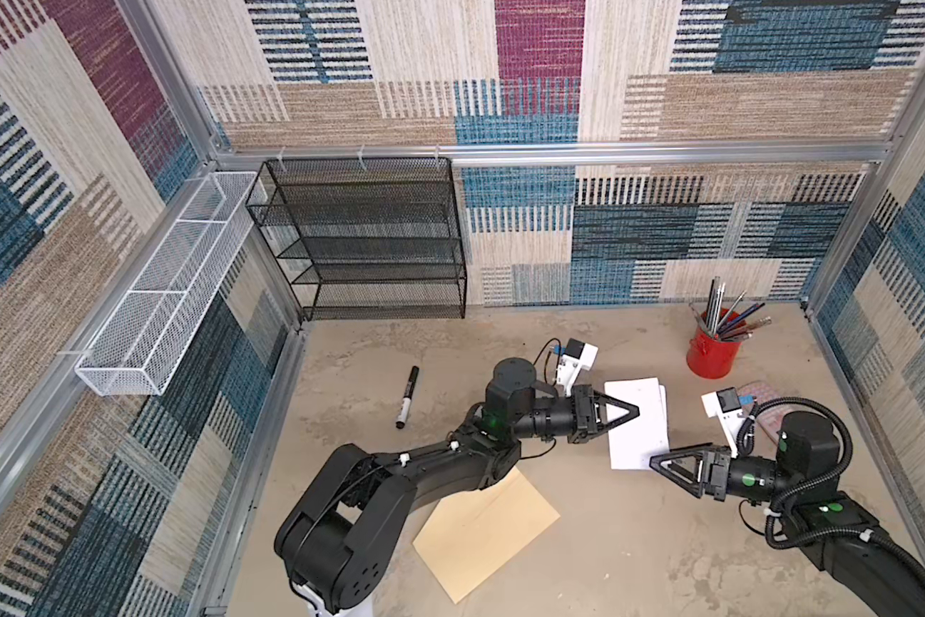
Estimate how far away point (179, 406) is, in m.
0.86
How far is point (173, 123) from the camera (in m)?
0.86
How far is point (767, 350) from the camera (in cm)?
114.2
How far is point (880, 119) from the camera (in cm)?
93.6
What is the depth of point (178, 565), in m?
0.85
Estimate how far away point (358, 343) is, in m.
1.18
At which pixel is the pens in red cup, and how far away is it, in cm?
(726, 321), 106.9 cm
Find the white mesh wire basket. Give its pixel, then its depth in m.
(140, 345), 0.716 m
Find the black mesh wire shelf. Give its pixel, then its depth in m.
(350, 232), 1.109 m
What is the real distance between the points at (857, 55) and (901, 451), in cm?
68.0
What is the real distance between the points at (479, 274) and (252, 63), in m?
0.54
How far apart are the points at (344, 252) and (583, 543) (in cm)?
75.2
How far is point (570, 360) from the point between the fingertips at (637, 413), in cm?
12.4
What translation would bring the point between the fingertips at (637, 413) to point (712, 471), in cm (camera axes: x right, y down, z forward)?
7.6, 6.5, -9.8
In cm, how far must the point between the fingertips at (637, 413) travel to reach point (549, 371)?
14.4
